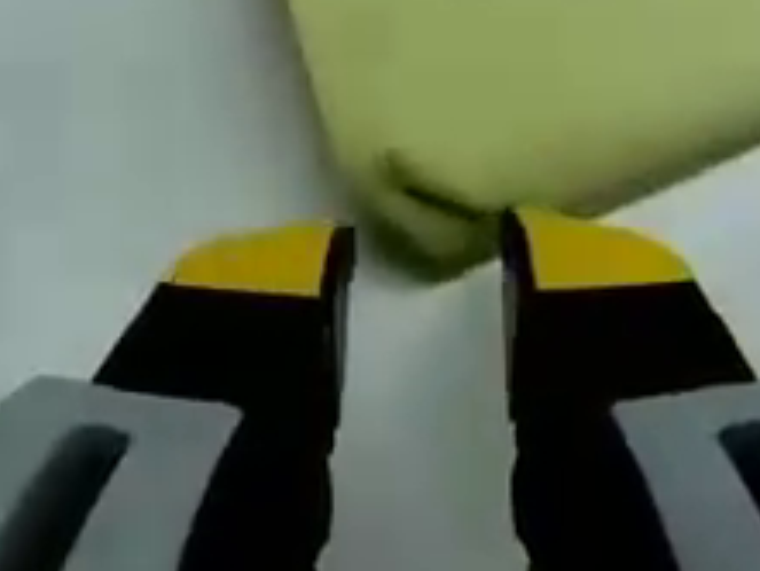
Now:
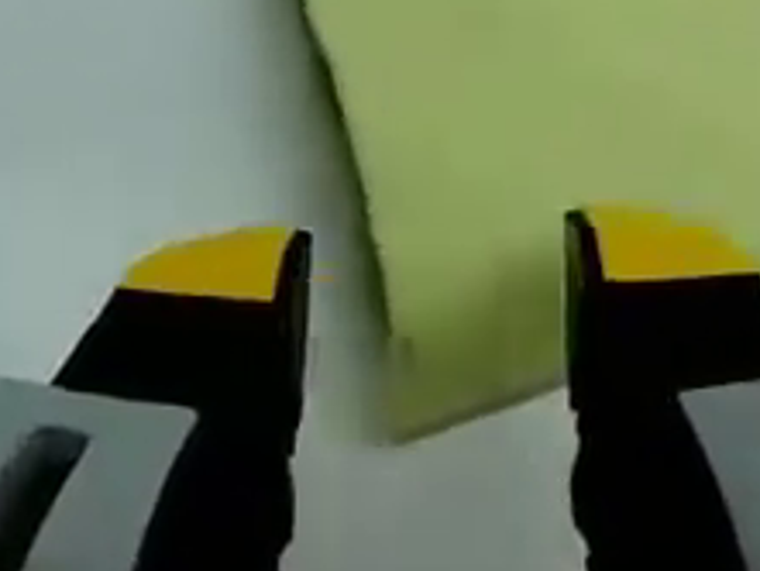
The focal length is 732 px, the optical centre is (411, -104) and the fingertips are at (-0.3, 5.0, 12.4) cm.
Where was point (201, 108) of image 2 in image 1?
[176, 51]
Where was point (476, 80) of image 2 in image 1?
out of view
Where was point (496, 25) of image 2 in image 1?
out of view
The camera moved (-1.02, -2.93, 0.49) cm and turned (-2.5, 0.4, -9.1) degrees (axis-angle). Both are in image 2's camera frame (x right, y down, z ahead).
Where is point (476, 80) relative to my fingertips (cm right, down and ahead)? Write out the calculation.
In image 1: out of view, so can't triangulate
Depth by eye ≈ 17.0 cm
Right of the camera = (x - centre x) * depth / focal length = (476 - 411) * 17.0 / 732 = 1.5 cm
Down from the camera = (y - centre y) * depth / focal length = (80 - (-104)) * 17.0 / 732 = 4.3 cm
From the fingertips = (right, down, depth) - fingertips = (1.5, 4.3, 17.0) - (-0.3, 5.0, 12.4) = (1.8, -0.7, 4.6) cm
Is that point where the fingertips would close? no
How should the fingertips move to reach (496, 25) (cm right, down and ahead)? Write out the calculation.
In image 1: out of view, so can't triangulate
Depth by eye ≈ 18.4 cm
Right of the camera = (x - centre x) * depth / focal length = (496 - 411) * 18.4 / 732 = 2.1 cm
Down from the camera = (y - centre y) * depth / focal length = (25 - (-104)) * 18.4 / 732 = 3.2 cm
From the fingertips = (right, down, depth) - fingertips = (2.1, 3.2, 18.4) - (-0.3, 5.0, 12.4) = (2.4, -1.8, 6.0) cm
Is that point where the fingertips would close? no
